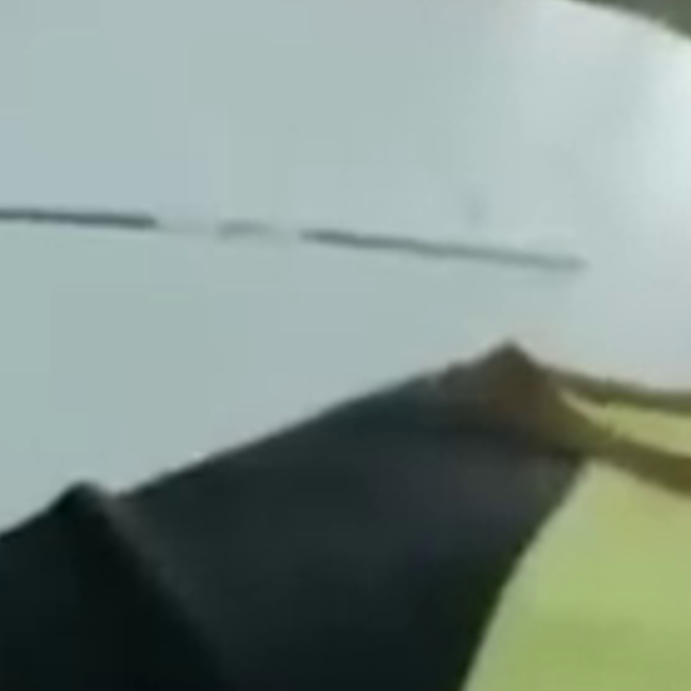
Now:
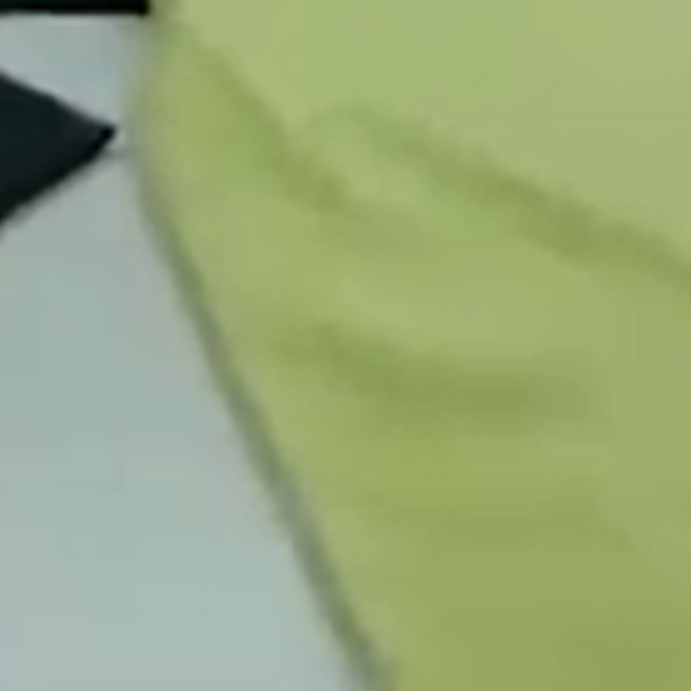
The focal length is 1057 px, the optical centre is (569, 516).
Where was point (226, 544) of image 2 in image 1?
out of view
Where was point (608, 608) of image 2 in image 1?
out of view
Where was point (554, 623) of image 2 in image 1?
out of view
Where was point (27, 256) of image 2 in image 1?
out of view
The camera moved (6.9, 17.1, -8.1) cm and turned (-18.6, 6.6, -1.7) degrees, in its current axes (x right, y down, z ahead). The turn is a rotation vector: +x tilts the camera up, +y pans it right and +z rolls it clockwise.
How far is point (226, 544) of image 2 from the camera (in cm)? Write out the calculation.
Same point in image 1: out of view, so can't triangulate
Depth by eye ≈ 16.4 cm
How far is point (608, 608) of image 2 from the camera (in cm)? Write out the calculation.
Same point in image 1: out of view, so can't triangulate
Depth by eye ≈ 18.6 cm
